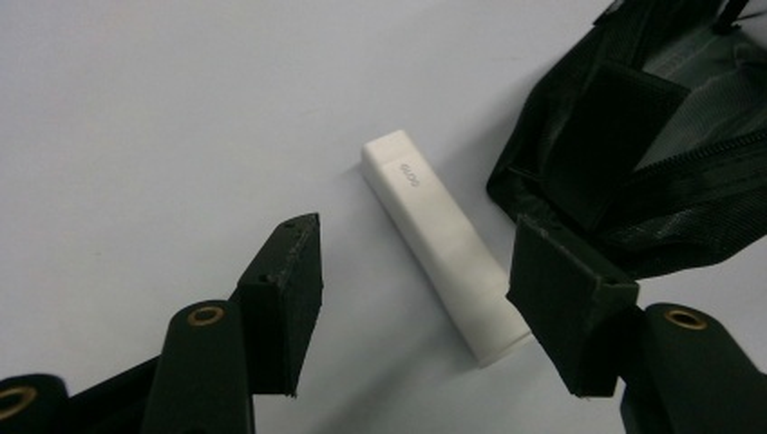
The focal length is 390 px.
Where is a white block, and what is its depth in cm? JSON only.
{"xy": [444, 245], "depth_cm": 13.3}
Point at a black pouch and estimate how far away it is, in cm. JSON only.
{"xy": [634, 136], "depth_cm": 9.2}
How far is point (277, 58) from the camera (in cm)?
19.6
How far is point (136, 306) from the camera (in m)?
0.14
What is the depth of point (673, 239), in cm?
10.8
